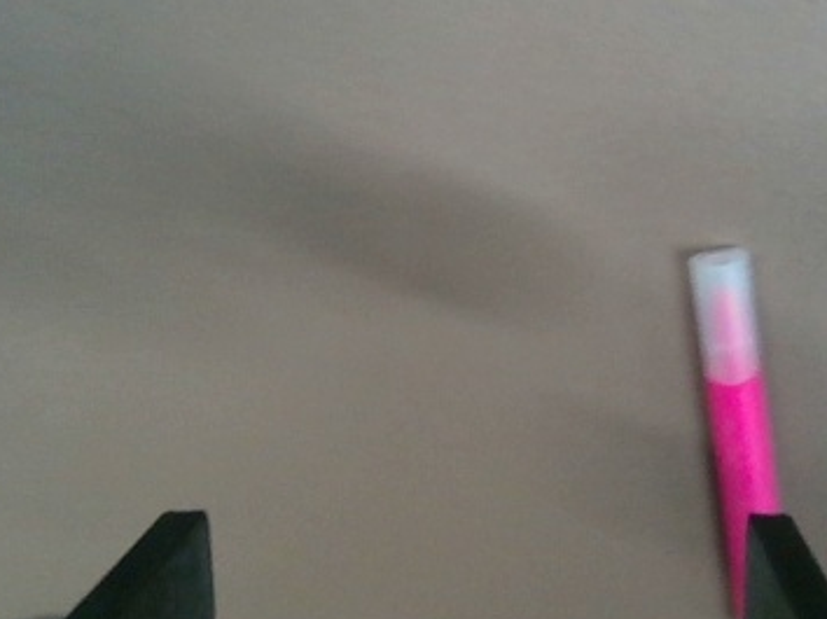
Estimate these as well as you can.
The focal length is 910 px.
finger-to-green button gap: not found
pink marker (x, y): <737, 433>
